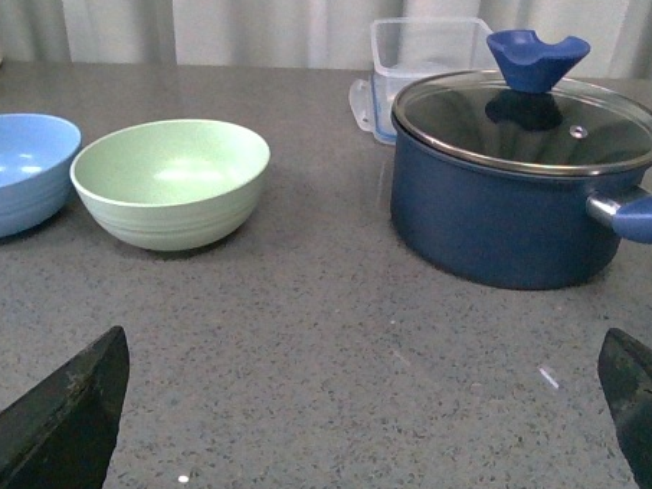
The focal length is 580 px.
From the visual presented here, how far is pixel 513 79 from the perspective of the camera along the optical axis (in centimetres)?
35.7

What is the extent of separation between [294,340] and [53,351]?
13.2 cm

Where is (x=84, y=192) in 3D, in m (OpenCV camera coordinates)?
(-0.150, -0.032, 0.348)

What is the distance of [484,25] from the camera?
67.4cm

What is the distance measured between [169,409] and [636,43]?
745 mm

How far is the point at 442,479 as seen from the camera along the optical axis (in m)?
0.255

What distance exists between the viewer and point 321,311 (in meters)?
0.345

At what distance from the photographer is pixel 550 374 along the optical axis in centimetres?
30.8

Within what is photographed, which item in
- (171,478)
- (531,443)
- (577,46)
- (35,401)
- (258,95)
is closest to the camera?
(35,401)

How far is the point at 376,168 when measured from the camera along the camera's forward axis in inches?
19.97

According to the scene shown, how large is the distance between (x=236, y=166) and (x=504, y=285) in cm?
21.3

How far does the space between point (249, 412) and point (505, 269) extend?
178mm

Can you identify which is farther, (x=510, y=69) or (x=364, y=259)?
(x=364, y=259)

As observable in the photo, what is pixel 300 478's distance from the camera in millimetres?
254

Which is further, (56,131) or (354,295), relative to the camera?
(56,131)

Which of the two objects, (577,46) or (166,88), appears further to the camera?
(166,88)

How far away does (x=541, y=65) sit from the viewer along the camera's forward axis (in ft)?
1.100

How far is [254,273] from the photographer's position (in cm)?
37.3

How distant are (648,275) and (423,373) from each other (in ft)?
0.606

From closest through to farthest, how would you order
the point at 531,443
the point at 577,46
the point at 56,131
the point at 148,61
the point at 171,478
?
the point at 171,478 < the point at 531,443 < the point at 577,46 < the point at 56,131 < the point at 148,61

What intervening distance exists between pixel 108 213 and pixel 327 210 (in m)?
0.167

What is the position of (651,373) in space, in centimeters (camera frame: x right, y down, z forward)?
(5.0, 2.0, 9.0)

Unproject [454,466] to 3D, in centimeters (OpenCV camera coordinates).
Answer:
(5.7, 9.8, 26.0)
